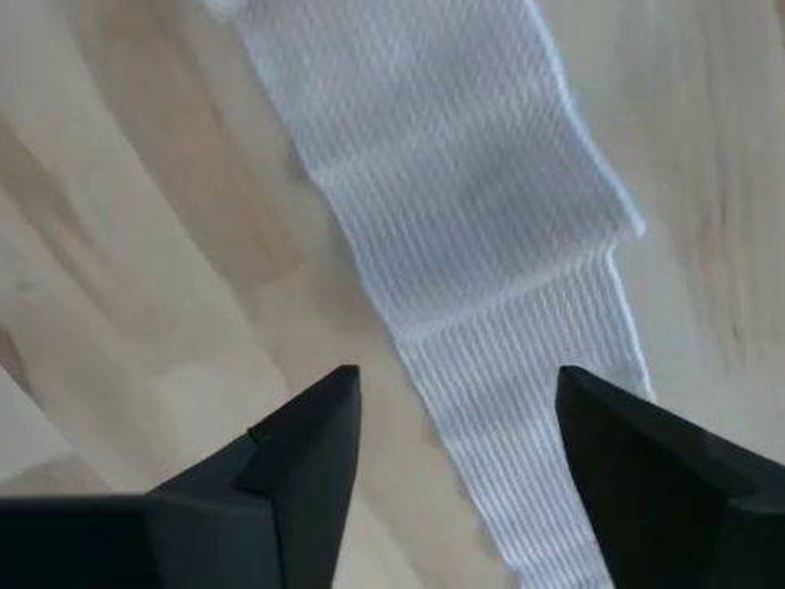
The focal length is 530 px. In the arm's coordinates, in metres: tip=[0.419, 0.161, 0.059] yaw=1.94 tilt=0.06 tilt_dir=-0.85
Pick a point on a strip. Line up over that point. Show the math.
Strip: pixel (502, 329)
Going straight down, the gripper lands at: (453, 280)
Gap right in the picture ≈ 0.017 m
Gap up in the picture ≈ -0.017 m
Picture right, in the arm's axes = (cos(yaw), sin(yaw)) = (cos(1.94), sin(1.94)) = (-0.361, 0.933)
Picture up, in the arm's axes = (-sin(yaw), cos(yaw)) = (-0.933, -0.361)
Move = gap right * picture right + gap up * picture up = 0.017 * (-0.361, 0.933) + (-0.017) * (-0.933, -0.361) = (0.010, 0.022) m
Goal = tip + move = (0.419, 0.161) + (0.010, 0.022) = (0.429, 0.183) m
Distance to move = sqrt(0.010^2 + 0.022^2) = 0.024 m
Lined up before the move (within 0.02 m)? 0.024 >= 0.02, so no
